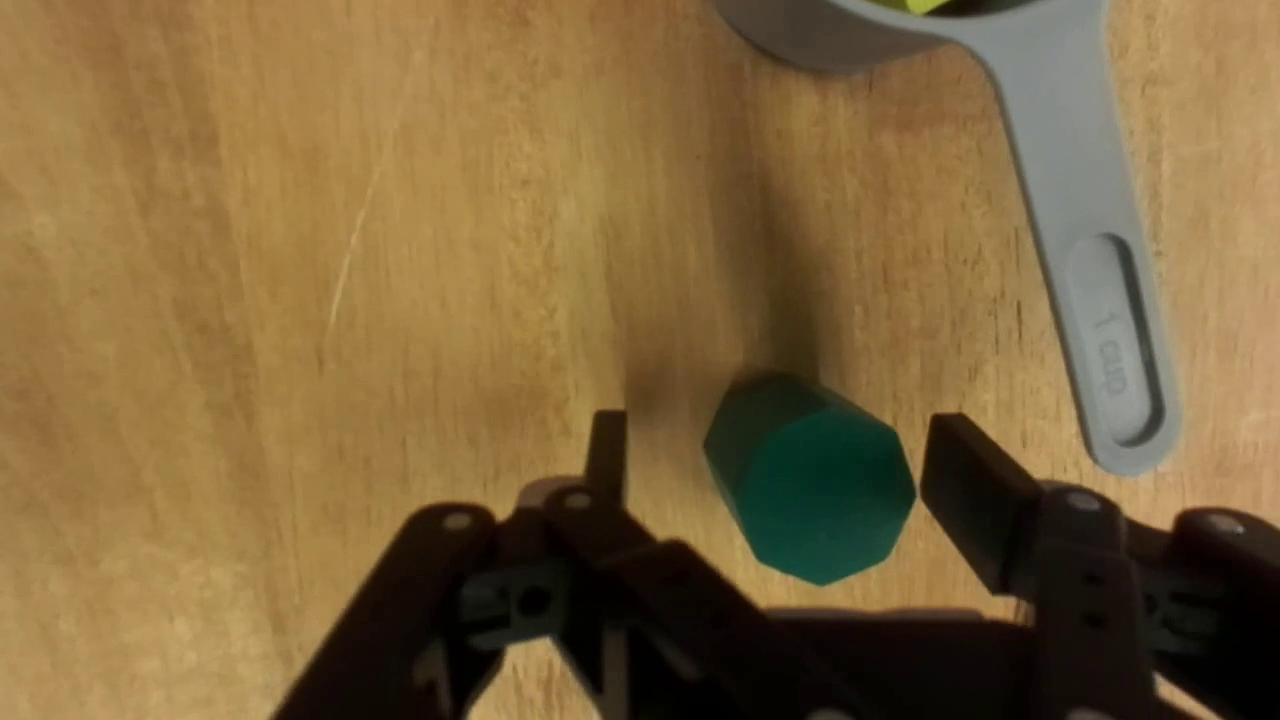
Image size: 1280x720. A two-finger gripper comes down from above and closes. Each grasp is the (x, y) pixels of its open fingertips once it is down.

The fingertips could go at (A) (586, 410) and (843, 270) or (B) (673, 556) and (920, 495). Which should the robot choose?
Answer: B

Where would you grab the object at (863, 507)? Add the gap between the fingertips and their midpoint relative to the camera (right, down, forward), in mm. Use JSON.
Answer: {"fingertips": [[698, 540], [881, 373]], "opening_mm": 61, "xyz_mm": [36, 23, 180]}

